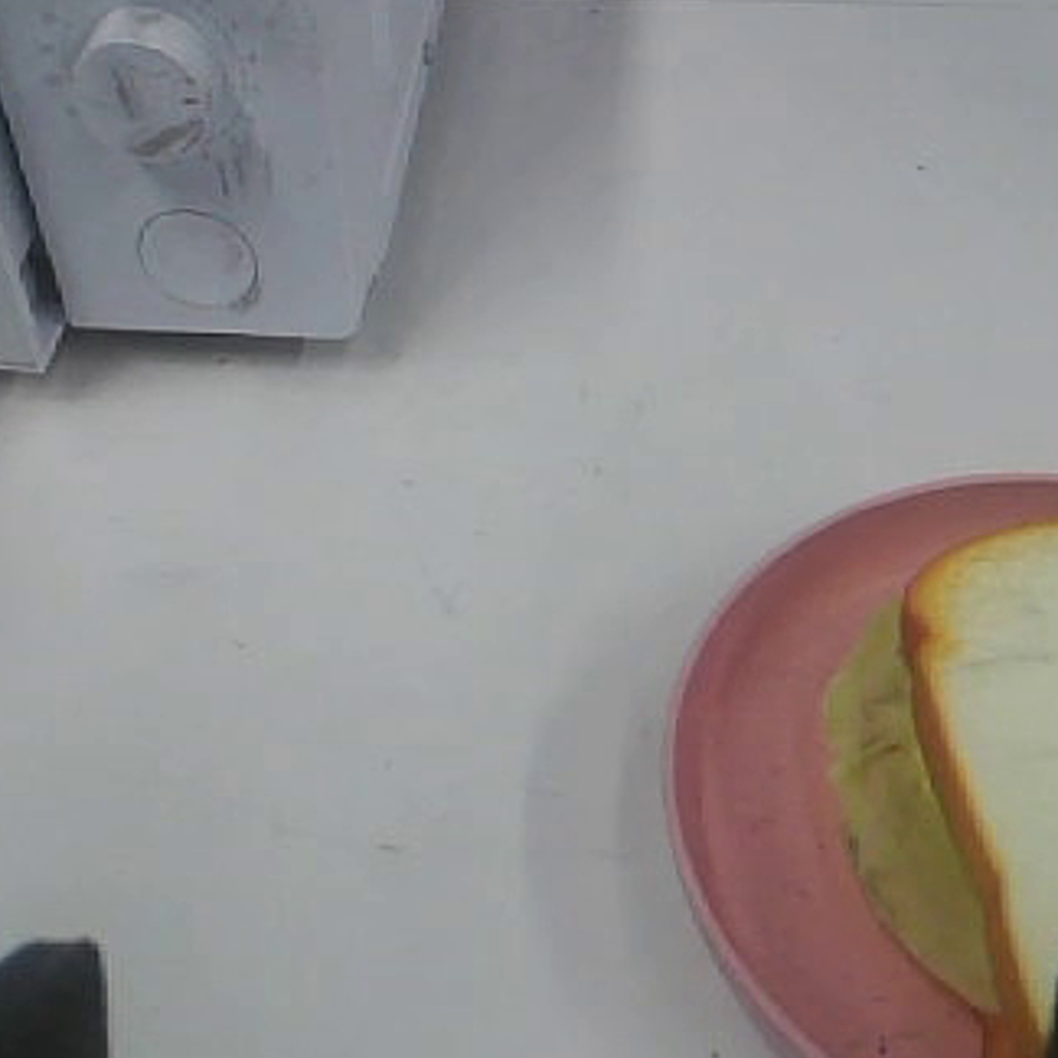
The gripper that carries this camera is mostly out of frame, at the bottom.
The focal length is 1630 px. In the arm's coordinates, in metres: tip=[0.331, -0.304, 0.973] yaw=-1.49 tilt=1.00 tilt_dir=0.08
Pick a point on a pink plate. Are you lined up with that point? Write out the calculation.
Pink plate: at (759, 795)
Going straight down, the gripper lands: below the picture
Gap right in the picture ≈ 0.054 m
Gap up in the picture ≈ 0.166 m
Picture right, in the arm's axes = (cos(yaw), sin(yaw)) = (cos(-1.49), sin(-1.49)) = (0.081, -0.997)
Picture up, in the arm's axes = (-sin(yaw), cos(yaw)) = (0.997, 0.081)
Move = gap right · picture right + gap up · picture up = 0.054 · (0.081, -0.997) + 0.166 · (0.997, 0.081) = (0.170, -0.040) m
New position = tip + move = (0.331, -0.304) + (0.170, -0.040) = (0.501, -0.344) m
Distance to move = √(0.170² + (-0.040)²) = 0.175 m
Lined up (within 0.02 m)? 0.175 ≥ 0.02, so no
